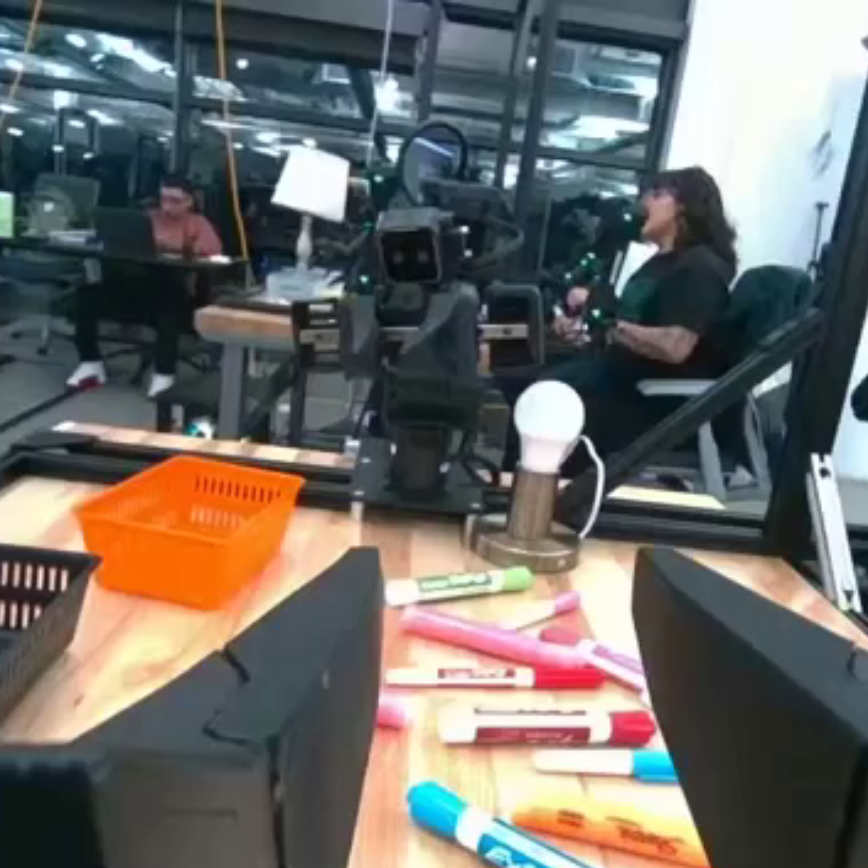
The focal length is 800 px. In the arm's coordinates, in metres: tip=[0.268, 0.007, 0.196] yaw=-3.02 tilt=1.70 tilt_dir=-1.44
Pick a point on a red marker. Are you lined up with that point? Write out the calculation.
Red marker: pixel (414, 677)
Where the gripper would land if lowered vertically: below the image
Error right in the image ≈ -0.013 m
Error up in the image ≈ 0.333 m
Image right, in the arm's axes = (cos(yaw), sin(yaw)) = (cos(-3.02), sin(-3.02)) = (-0.993, -0.121)
Image up, in the arm's axes = (-sin(yaw), cos(yaw)) = (0.121, -0.993)
Move = error right * image right + error up * image up = -0.013 * (-0.993, -0.121) + 0.333 * (0.121, -0.993) = (0.053, -0.329) m
Goal = tip + move = (0.268, 0.007) + (0.053, -0.329) = (0.321, -0.322) m
Length of the move = sqrt(0.053^2 + (-0.329)^2) = 0.333 m
Lined up (within 0.02 m)? 0.333 >= 0.02, so no
